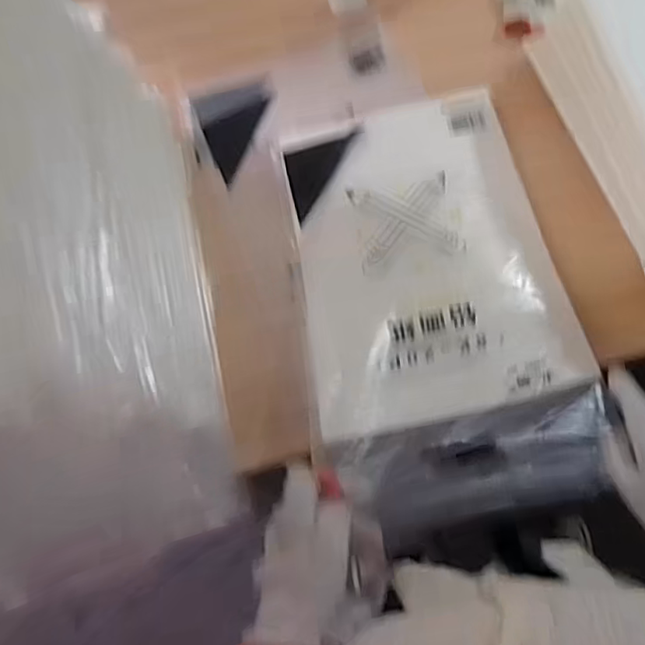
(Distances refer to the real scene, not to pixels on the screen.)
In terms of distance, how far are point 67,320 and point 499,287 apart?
15.18 inches

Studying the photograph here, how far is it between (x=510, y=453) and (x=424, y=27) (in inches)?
21.06

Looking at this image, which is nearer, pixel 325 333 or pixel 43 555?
pixel 43 555

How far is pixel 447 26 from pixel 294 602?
25.68 inches

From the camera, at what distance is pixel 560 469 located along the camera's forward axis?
1.701 ft

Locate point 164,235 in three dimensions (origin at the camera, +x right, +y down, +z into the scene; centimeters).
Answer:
(-14.8, -9.1, 61.5)

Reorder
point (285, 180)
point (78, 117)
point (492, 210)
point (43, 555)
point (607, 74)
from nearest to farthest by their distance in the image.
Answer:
point (43, 555) < point (78, 117) < point (607, 74) < point (492, 210) < point (285, 180)

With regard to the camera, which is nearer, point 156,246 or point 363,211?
point 156,246

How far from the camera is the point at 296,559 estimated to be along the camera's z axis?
0.486 metres

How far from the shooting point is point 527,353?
563 mm

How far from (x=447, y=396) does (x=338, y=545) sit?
0.154 m

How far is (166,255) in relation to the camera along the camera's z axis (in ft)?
1.993

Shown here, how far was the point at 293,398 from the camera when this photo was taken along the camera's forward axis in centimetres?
65.4

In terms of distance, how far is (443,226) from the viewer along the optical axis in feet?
2.063

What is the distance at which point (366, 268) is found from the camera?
0.633m

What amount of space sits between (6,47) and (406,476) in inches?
16.85

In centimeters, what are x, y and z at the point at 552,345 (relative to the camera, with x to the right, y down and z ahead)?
(22.0, 2.0, 56.1)

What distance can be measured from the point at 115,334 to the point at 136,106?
27.1cm

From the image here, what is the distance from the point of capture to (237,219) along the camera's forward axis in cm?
70.6

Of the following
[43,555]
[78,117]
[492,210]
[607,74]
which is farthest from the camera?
[492,210]

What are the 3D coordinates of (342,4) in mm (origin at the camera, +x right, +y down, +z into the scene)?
(25, -422, 746)

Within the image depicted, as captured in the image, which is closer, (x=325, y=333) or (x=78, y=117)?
(x=78, y=117)

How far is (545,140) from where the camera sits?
66.6 centimetres
